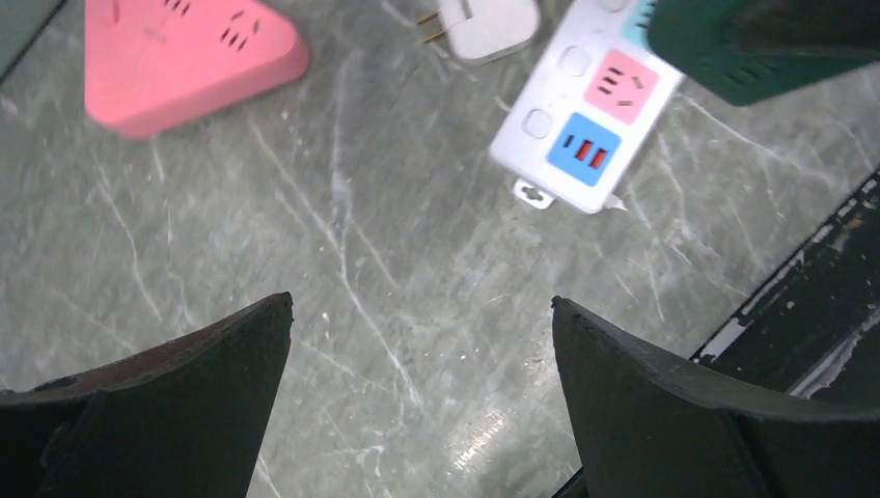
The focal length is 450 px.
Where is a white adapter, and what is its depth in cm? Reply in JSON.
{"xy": [490, 26], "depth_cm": 27.9}
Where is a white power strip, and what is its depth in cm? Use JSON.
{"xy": [600, 87], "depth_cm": 26.5}
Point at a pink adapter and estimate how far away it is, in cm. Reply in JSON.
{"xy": [185, 56], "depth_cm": 27.1}
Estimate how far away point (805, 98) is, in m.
0.284
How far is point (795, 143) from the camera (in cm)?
28.8
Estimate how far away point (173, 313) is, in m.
0.331
